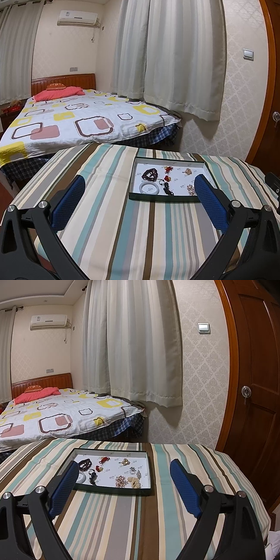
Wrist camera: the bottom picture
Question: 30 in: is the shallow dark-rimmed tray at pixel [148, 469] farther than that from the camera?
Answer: No.

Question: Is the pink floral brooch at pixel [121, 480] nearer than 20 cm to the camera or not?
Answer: No.

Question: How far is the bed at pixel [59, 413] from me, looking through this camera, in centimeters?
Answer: About 94.1 cm.

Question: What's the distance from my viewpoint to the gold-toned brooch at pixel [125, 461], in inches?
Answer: Roughly 20.4 in.

